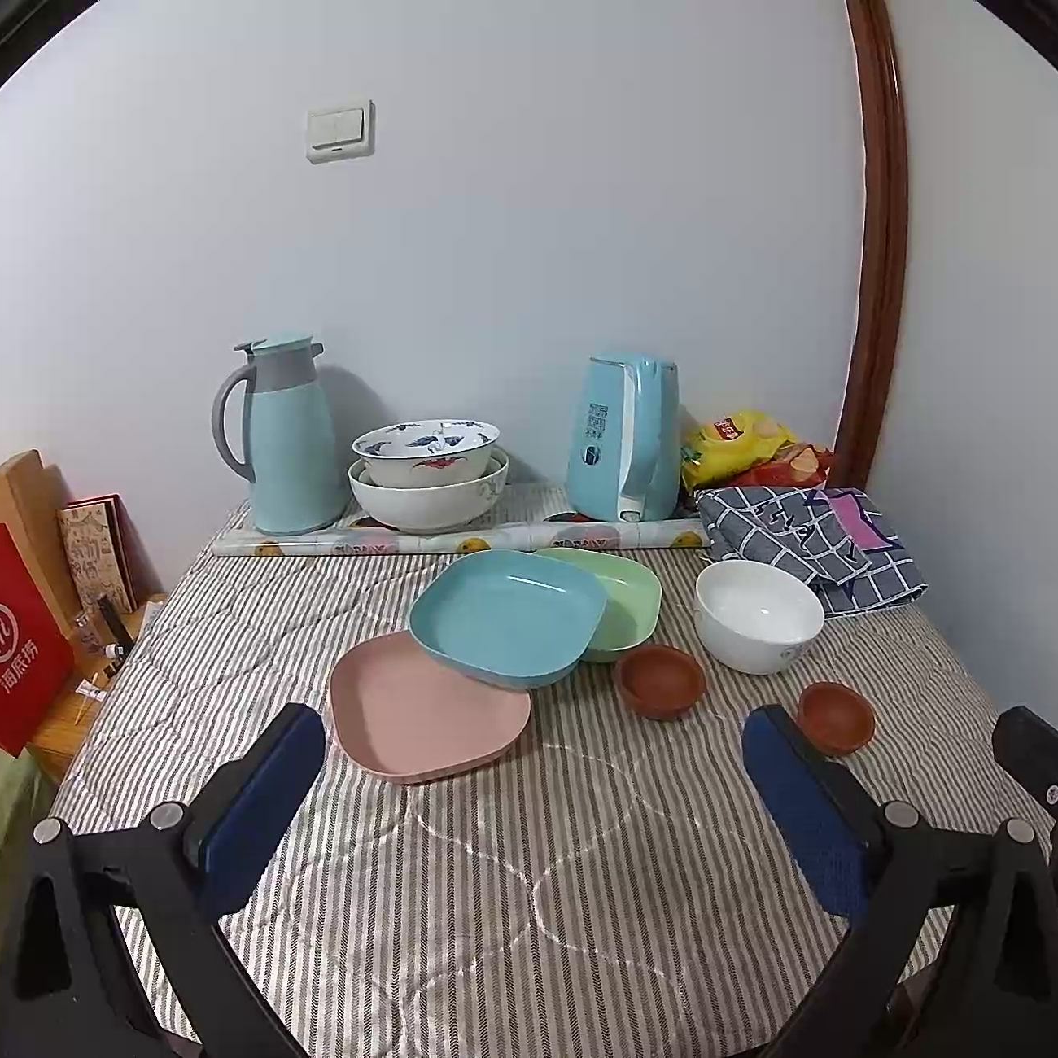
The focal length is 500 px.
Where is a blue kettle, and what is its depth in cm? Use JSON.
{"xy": [622, 475], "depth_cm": 57.0}
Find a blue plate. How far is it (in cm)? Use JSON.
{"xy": [513, 618], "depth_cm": 41.3}
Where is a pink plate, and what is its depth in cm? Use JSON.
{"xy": [409, 718], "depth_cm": 36.2}
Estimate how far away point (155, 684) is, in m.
0.364
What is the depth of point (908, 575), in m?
0.484
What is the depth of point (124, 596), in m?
0.678
